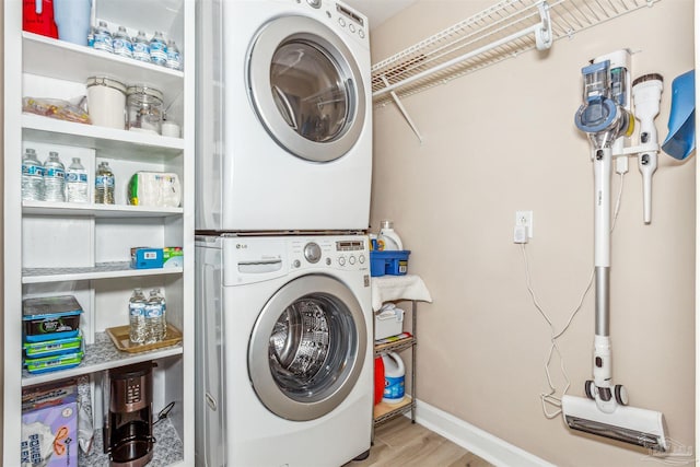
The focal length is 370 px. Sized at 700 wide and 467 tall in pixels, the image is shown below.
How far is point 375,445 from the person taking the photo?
5.92 ft

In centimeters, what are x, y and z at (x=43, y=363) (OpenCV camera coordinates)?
(-98, 42, 117)

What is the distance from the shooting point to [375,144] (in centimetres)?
238

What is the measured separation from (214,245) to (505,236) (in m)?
1.27

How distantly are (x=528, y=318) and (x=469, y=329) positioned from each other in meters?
0.31

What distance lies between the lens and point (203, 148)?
4.70 feet

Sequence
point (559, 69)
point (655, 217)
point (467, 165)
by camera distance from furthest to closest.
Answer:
point (467, 165)
point (559, 69)
point (655, 217)

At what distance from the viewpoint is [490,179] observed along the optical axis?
174cm

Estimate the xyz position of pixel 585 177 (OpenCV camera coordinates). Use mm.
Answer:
(920, -218, 1425)

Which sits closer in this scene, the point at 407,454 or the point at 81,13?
the point at 81,13

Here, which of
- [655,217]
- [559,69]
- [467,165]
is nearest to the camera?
[655,217]

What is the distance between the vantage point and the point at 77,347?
48.5 inches

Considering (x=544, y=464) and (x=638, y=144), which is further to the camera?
(x=544, y=464)

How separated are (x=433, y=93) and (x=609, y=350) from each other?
1455 mm

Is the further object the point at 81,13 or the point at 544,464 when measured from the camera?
the point at 544,464

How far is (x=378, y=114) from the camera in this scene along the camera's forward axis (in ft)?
7.72

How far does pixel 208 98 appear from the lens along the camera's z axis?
1.39 m

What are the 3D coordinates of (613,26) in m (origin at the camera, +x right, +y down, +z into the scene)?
(0.98, -0.77, 1.36)

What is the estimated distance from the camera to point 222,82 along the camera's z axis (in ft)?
4.24

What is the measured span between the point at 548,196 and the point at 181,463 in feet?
5.92

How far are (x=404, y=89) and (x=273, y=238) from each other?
51.1 inches

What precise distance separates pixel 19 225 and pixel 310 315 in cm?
105

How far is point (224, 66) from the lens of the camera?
1278 millimetres
